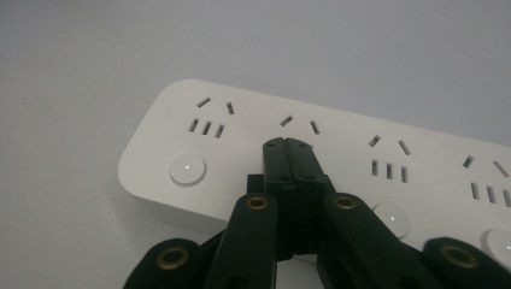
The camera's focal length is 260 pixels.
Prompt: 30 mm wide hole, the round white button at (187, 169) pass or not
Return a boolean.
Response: true

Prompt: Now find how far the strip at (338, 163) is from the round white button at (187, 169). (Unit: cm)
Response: about 6.7 cm

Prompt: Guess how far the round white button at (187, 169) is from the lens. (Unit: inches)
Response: about 4.4 in

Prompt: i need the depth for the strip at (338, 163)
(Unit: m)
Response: about 0.119 m

